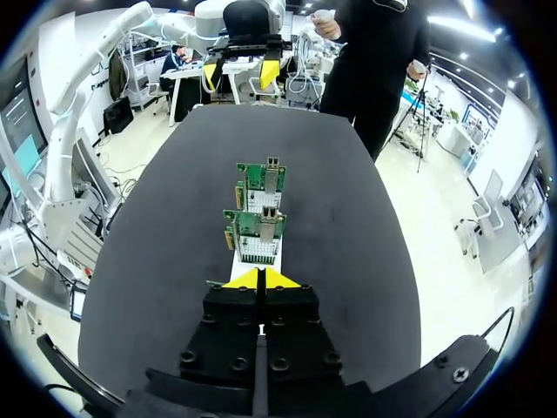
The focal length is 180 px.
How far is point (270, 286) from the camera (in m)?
0.098
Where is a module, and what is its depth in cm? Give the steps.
Position in the image: (259, 191)
Opposite edges: (237, 185), (284, 185)
Apparent span = 284 - 237 = 47 px
Actual span ≈ 6.7 cm
Depth = focal length * actual span / apparent span = 180 * 6.7 / 47 = 25.7 cm
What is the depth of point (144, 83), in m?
2.476
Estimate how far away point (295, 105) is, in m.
2.331
